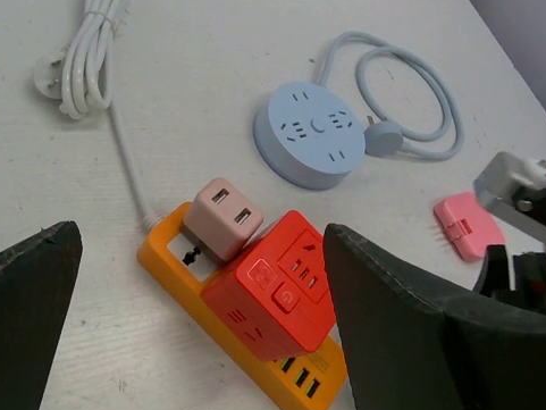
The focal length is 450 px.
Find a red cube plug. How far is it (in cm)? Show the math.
Position in the image: (268, 295)
Edges: (245, 250), (326, 336)
Size in pixels = sqrt((326 - 245)**2 + (336 - 250)**2) = 118 px
Real size ~ 6.1 cm
Depth = focal length * real size / size in pixels = 450 * 6.1 / 118 = 23.3 cm
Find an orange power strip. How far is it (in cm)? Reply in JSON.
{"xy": [301, 384], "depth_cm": 27.8}
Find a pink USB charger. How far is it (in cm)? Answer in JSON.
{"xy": [470, 227], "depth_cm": 42.6}
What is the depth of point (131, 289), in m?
0.299
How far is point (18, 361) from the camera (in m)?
0.106
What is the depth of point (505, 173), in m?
0.219
